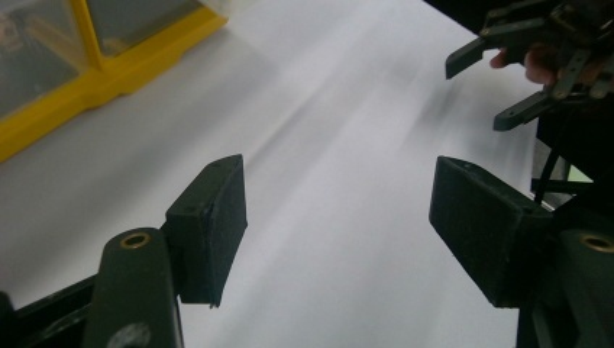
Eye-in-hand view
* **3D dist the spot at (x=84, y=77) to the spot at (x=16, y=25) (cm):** 5.2
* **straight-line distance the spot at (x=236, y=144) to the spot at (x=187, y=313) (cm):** 12.5
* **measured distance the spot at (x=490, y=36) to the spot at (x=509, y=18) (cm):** 2.8
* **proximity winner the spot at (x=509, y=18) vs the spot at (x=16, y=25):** spot at (x=16, y=25)
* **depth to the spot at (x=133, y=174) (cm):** 21.0
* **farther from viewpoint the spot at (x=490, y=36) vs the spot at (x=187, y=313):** spot at (x=490, y=36)
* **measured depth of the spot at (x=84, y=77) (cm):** 20.5
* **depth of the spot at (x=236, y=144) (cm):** 24.8
